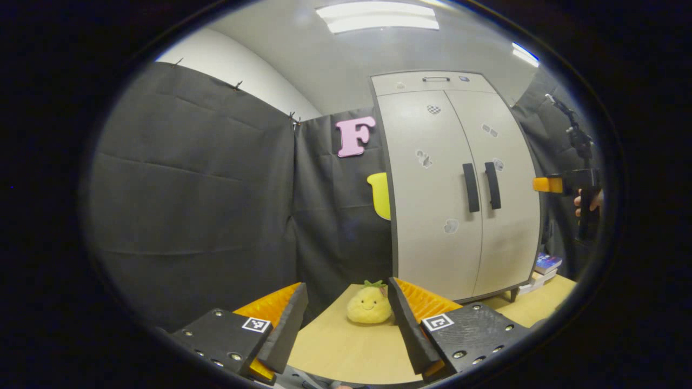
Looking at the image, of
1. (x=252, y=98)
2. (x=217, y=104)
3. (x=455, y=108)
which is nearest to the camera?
(x=455, y=108)

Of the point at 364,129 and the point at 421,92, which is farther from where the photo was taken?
the point at 364,129

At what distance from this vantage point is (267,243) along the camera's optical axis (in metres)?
0.92

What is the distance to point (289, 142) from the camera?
128.3cm

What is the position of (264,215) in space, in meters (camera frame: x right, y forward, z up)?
(-0.478, 0.946, -0.122)

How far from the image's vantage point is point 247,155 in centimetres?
88.2

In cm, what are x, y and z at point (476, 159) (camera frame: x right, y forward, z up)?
(40.2, 40.8, 13.5)

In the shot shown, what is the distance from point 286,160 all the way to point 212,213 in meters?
0.73

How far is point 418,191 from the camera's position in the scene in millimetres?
480

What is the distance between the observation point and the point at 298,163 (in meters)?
1.24

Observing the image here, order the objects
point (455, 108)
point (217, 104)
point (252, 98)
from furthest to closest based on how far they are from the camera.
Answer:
point (252, 98), point (217, 104), point (455, 108)

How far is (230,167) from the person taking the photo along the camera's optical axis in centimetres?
76.2

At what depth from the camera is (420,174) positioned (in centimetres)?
48.1

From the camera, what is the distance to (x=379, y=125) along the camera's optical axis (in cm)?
54.0

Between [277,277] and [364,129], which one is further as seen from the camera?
[364,129]

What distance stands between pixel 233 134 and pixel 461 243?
119.6 centimetres

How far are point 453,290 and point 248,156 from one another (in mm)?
1219

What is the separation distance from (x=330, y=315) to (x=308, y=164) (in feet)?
3.58

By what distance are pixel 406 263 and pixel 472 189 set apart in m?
0.32

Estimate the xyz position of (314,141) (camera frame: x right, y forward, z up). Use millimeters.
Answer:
(-244, 1292, 510)

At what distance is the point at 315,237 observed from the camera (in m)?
1.17

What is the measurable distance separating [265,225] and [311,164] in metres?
0.60

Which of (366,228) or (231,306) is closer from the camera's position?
(231,306)
